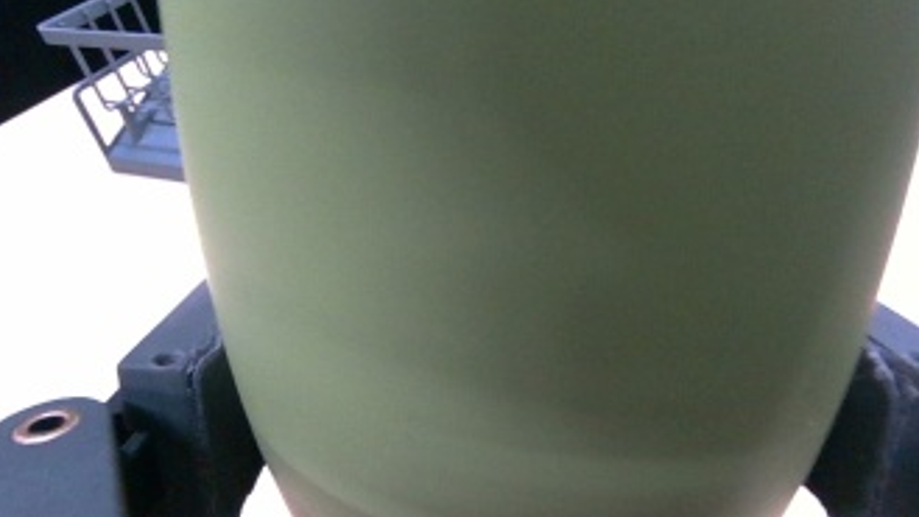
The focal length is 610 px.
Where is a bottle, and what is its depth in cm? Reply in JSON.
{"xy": [557, 233], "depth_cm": 4.4}
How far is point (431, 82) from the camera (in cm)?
4.1
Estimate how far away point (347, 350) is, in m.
0.053
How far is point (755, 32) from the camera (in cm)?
3.9
